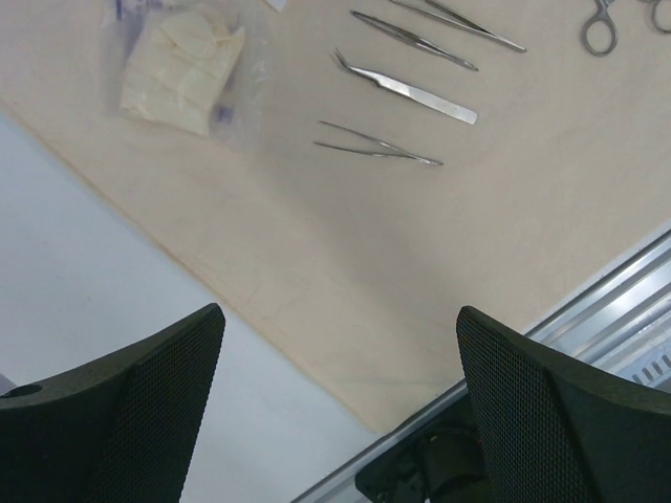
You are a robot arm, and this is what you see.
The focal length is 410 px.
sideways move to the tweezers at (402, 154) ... Right: 4.7 centimeters
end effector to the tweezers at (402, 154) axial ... 18.9 centimeters
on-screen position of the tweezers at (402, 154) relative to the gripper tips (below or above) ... Above
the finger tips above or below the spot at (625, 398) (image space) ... Above
